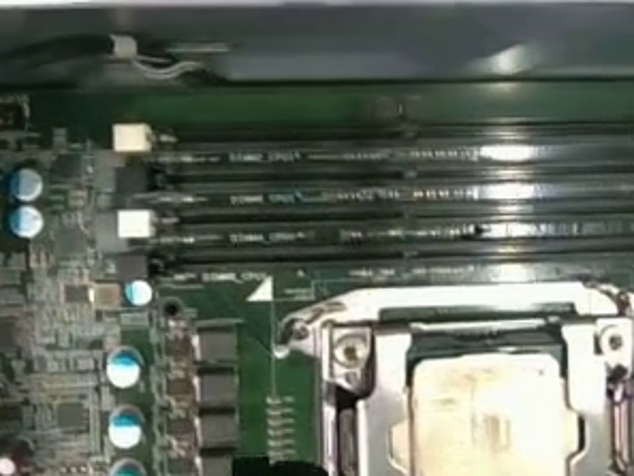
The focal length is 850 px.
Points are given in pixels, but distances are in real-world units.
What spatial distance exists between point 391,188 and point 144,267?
68mm

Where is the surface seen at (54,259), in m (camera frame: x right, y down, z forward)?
(-0.066, 0.005, 0.209)

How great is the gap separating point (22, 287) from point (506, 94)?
0.440ft

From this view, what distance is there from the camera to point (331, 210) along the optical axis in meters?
0.220

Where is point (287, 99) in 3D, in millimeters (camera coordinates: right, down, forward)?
(-8, -35, 215)

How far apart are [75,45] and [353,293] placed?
10.1cm

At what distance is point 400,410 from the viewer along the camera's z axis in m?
0.221

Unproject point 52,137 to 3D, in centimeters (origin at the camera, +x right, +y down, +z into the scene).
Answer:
(-6.7, -2.5, 20.7)

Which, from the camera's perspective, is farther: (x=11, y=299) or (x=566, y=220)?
(x=566, y=220)

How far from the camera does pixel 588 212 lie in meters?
0.231

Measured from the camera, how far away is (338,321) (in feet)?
0.727

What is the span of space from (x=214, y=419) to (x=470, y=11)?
0.159 meters

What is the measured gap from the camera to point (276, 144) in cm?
21.6

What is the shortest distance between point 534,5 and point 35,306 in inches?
6.63

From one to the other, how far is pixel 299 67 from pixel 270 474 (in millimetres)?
102

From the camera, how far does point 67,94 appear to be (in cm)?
20.7

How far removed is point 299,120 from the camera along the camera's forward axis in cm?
21.7

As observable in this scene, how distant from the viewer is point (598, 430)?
23.1 cm

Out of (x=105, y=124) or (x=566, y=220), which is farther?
(x=566, y=220)

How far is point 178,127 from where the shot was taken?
210 mm
